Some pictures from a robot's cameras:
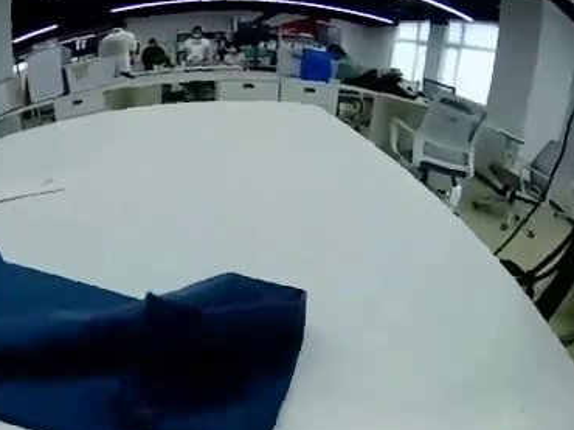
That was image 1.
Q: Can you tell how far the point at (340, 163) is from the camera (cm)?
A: roughly 44.9 cm
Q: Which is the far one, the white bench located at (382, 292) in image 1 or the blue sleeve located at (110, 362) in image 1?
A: the white bench
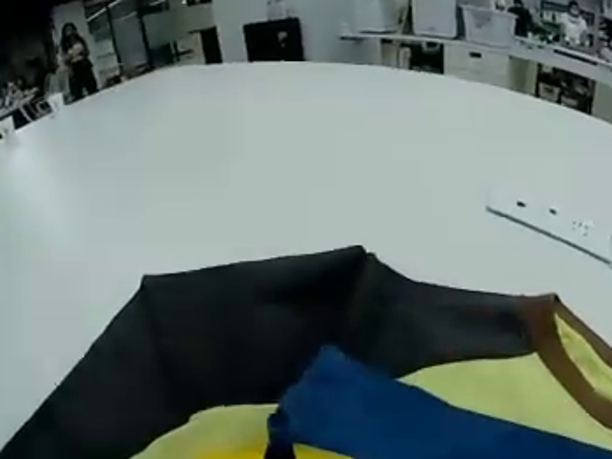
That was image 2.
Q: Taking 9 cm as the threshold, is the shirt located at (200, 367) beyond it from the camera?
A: yes
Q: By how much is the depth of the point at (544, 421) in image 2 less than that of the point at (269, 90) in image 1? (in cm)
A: 196.2 cm
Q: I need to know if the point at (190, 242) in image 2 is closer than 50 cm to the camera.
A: yes
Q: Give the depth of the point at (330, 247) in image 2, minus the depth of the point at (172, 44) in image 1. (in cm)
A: -496.1 cm
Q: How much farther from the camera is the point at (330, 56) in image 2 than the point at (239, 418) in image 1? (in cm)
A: 236.0 cm
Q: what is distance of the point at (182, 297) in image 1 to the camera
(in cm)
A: roughly 14.5 cm
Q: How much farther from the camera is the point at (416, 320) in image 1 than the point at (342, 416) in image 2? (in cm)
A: 4.5 cm
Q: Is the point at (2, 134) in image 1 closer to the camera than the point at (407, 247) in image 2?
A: no
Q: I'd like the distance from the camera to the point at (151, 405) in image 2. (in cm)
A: roughly 16.3 cm
